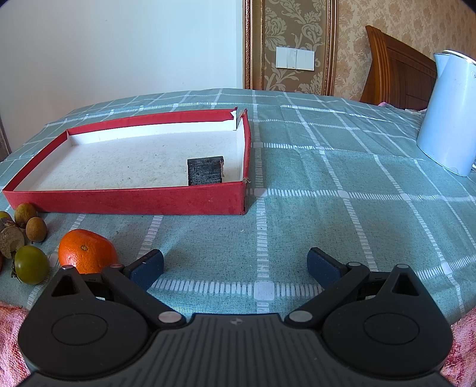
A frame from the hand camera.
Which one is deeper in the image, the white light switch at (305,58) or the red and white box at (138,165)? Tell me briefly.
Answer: the white light switch
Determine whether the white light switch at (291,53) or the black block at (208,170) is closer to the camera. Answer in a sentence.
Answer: The black block is nearer.
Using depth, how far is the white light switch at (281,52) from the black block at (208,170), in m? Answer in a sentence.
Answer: The distance is about 0.788 meters.
